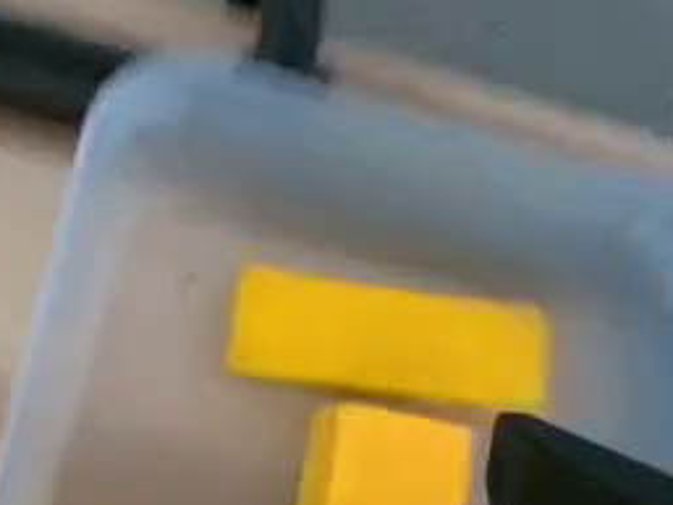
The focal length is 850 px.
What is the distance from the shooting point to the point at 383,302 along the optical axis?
214 millimetres

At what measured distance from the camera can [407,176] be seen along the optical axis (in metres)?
0.172

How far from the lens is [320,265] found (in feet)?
0.732

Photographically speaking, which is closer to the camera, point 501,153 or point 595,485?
point 595,485

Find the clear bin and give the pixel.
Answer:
(399, 304)

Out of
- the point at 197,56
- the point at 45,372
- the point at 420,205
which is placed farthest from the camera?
the point at 197,56

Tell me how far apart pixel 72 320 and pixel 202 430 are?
0.043 m

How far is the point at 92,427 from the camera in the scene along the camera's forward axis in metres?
0.200

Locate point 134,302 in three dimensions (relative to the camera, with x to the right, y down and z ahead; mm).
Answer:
(-51, 13, 210)

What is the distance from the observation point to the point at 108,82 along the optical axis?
0.689 ft

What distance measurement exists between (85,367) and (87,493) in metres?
0.031

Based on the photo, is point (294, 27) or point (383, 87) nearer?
point (294, 27)

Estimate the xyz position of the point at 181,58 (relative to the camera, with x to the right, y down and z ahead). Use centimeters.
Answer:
(-4.1, -5.0, 22.1)

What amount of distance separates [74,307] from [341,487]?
0.261 feet

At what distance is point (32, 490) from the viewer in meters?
0.193

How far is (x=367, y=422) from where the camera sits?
189 millimetres

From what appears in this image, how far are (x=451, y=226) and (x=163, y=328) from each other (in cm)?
7.6

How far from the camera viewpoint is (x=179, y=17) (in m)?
0.228
